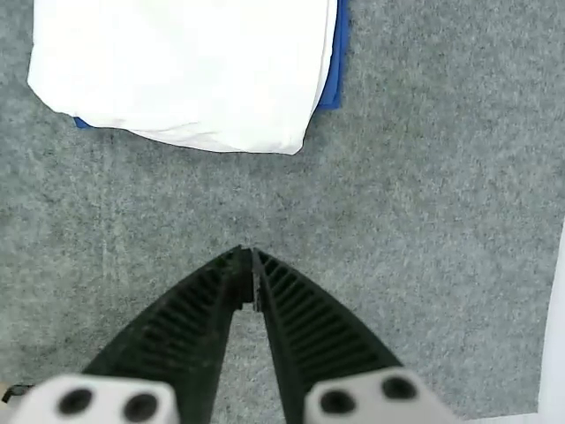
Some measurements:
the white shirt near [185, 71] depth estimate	219 mm
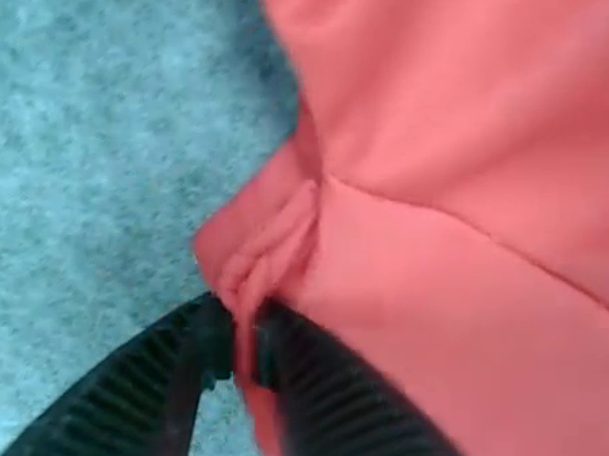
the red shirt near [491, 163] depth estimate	123 mm
